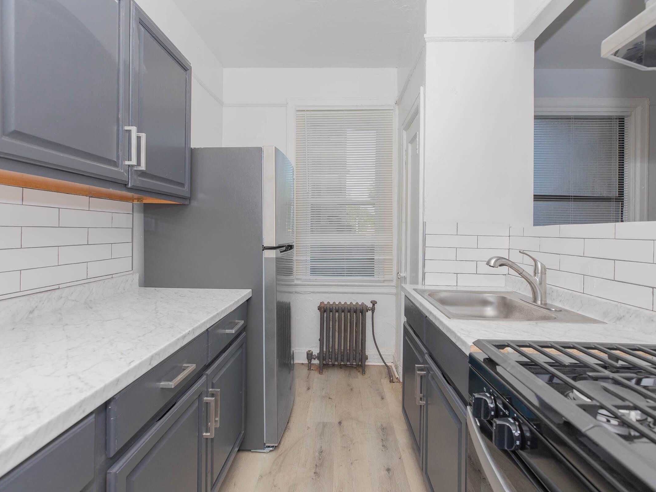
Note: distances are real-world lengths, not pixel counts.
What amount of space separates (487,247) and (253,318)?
58.6 inches

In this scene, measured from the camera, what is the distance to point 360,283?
10.2 ft

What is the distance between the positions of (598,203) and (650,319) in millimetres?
2103

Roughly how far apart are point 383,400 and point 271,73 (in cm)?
305

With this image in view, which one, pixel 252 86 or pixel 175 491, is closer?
pixel 175 491

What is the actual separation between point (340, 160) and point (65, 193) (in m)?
2.20

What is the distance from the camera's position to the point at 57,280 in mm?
1370

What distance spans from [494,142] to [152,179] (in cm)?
193

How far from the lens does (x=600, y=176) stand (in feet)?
8.85

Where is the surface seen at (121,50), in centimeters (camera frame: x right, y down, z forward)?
(-78, -74, 123)

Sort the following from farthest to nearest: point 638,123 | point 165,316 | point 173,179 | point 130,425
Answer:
point 638,123
point 173,179
point 165,316
point 130,425

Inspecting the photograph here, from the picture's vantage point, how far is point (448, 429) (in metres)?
1.16

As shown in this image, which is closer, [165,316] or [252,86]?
[165,316]

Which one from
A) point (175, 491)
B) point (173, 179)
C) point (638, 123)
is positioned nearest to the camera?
point (175, 491)

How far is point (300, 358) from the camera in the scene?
3.15 metres

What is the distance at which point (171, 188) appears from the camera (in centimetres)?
162

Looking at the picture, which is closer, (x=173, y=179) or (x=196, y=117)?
(x=173, y=179)

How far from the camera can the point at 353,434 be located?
207 cm

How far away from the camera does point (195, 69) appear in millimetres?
2480

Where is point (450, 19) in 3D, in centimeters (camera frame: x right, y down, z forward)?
(75, -140, 201)

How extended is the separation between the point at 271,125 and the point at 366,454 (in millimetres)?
2759

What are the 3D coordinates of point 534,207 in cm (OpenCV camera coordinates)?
(174, -32, 274)

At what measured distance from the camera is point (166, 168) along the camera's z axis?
5.16ft
